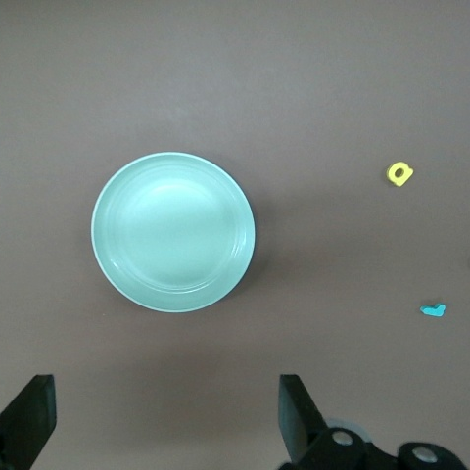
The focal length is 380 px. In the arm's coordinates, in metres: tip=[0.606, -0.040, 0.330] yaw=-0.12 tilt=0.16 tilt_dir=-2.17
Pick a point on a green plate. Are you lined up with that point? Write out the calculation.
Green plate: pixel (172, 224)
Where the gripper would land: (203, 229)
Gap right in the image: about -0.038 m
Gap up in the image: about 0.006 m
Image right, in the arm's axes = (cos(yaw), sin(yaw)) = (cos(-0.12), sin(-0.12)) = (0.993, -0.120)
Image up, in the arm's axes = (-sin(yaw), cos(yaw)) = (0.120, 0.993)
Move = gap right * image right + gap up * image up = -0.038 * (0.993, -0.120) + 0.006 * (0.120, 0.993) = (-0.037, 0.011) m
Goal = tip + move = (0.606, -0.040) + (-0.037, 0.011) = (0.569, -0.029) m
Length of the move = sqrt((-0.037)^2 + 0.011^2) = 0.039 m
Lined up (within 0.02 m)? 0.039 >= 0.02, so no
